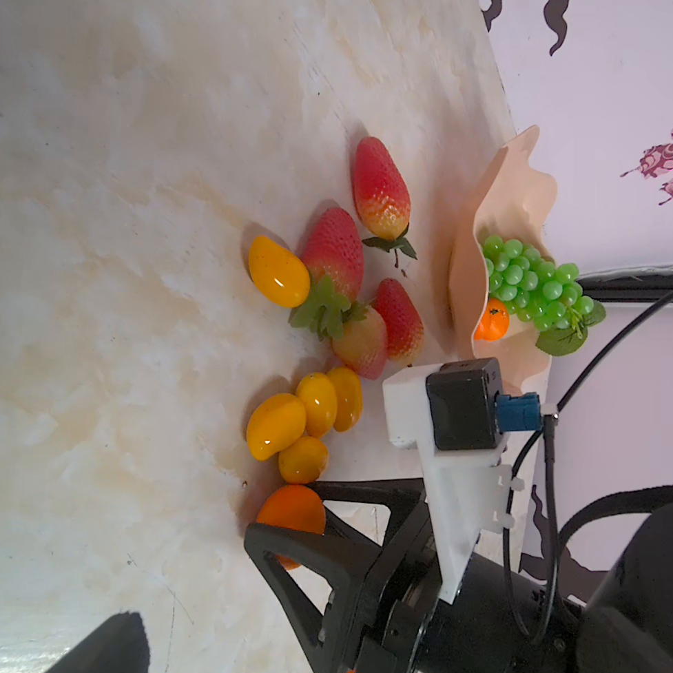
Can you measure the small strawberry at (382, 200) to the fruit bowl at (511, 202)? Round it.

about 10in

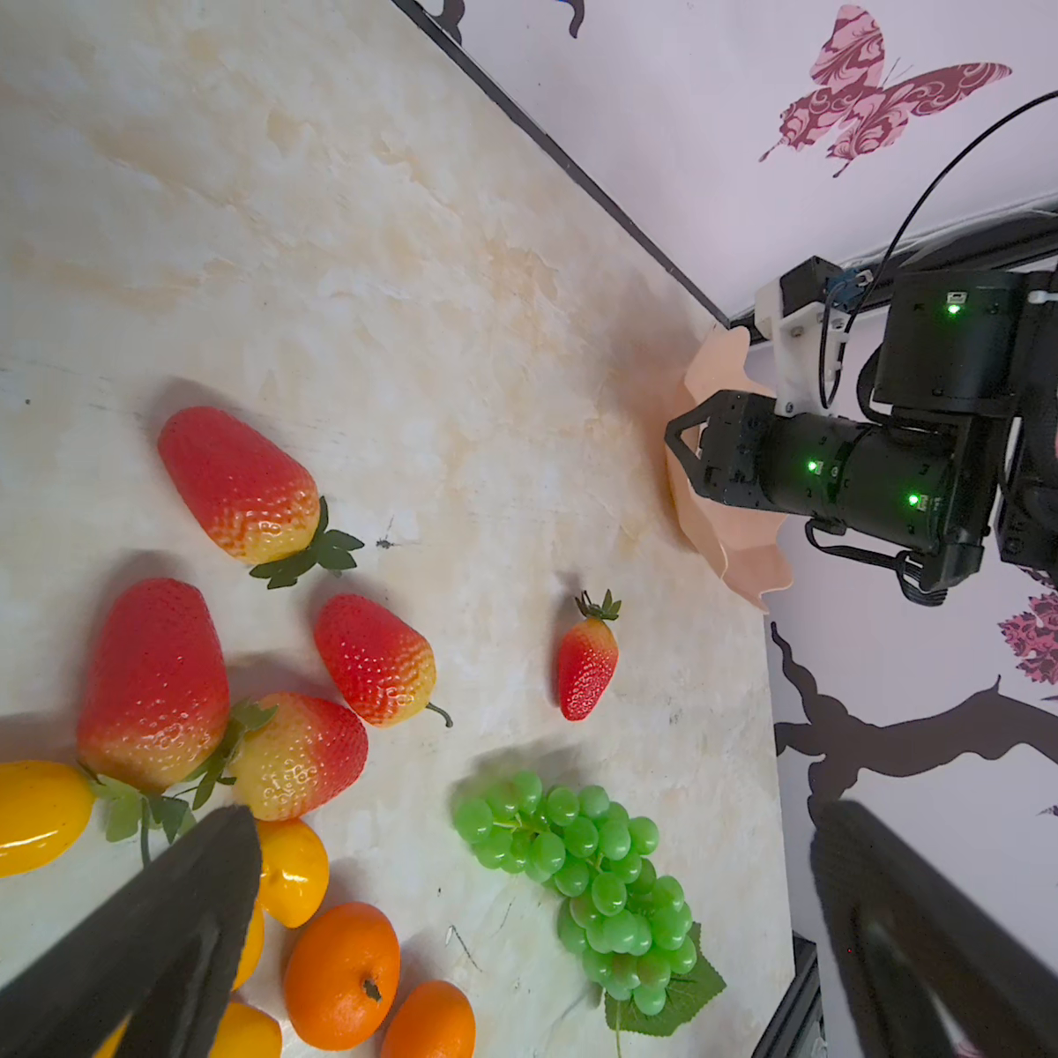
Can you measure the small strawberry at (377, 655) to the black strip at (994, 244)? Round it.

about 32in

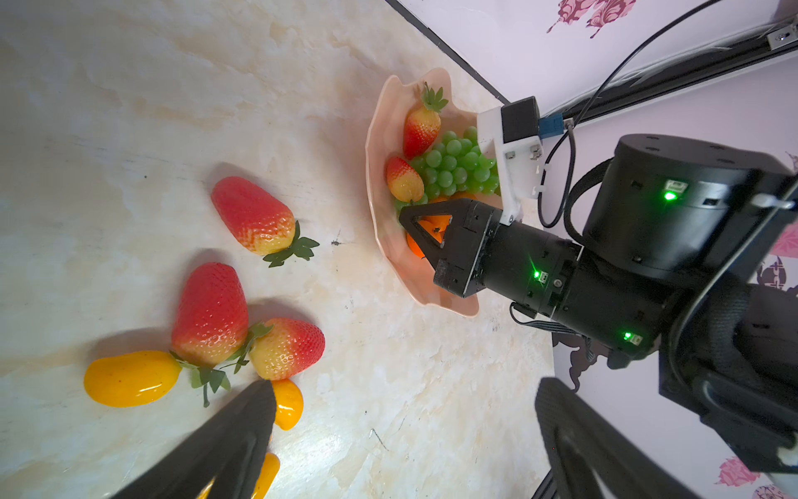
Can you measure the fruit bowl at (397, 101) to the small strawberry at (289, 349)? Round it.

about 9in

